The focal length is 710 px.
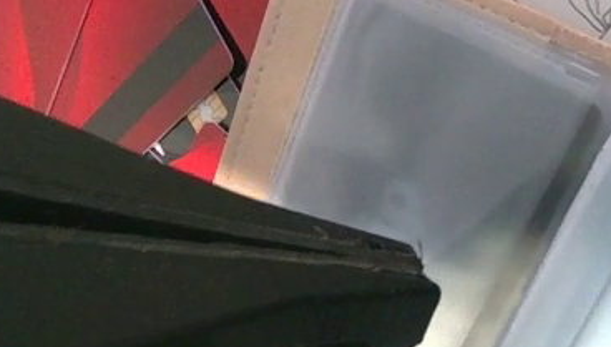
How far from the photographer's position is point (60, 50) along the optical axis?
20.4 cm

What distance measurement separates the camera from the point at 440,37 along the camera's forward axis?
0.13 meters

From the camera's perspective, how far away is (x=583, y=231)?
0.388ft

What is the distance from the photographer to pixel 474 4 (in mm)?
133

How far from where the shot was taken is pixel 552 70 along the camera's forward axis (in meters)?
0.12

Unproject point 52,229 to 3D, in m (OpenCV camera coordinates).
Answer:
(-0.027, 0.006, 0.077)

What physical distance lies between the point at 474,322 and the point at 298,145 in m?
0.05

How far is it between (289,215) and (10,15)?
0.14 meters

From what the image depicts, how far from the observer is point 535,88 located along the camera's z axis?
12.6cm

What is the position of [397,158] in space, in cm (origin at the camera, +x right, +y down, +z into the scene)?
(1.9, -0.3, 14.3)

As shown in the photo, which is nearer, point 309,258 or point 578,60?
point 309,258

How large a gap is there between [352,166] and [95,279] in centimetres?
8.1

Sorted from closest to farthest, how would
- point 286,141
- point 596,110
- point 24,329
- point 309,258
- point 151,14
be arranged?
point 24,329, point 309,258, point 596,110, point 286,141, point 151,14

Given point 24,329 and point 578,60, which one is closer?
point 24,329

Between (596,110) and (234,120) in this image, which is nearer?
(596,110)

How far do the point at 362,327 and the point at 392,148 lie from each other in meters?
0.05

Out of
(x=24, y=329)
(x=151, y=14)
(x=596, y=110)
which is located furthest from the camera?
(x=151, y=14)

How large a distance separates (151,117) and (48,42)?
42 mm

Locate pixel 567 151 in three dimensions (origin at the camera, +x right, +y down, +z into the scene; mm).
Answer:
(47, -4, 125)

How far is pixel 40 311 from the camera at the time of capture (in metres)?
0.07

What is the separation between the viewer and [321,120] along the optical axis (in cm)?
15.2

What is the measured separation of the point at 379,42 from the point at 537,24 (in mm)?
31

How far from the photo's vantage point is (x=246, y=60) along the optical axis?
17.0cm
